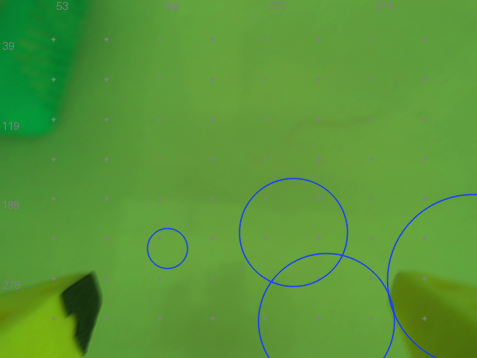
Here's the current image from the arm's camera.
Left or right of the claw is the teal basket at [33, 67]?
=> left
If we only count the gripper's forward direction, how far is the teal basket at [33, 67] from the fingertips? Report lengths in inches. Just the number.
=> 4.9
